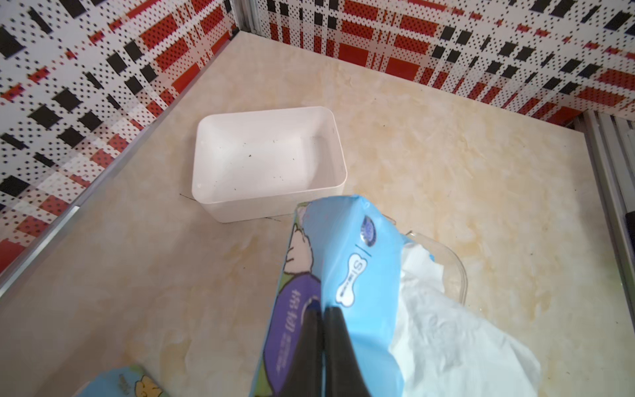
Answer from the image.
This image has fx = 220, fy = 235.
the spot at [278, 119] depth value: 12.8 inches
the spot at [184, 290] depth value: 10.3 inches
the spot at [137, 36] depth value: 13.2 inches
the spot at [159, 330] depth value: 9.5 inches
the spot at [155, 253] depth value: 10.9 inches
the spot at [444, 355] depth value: 4.4 inches
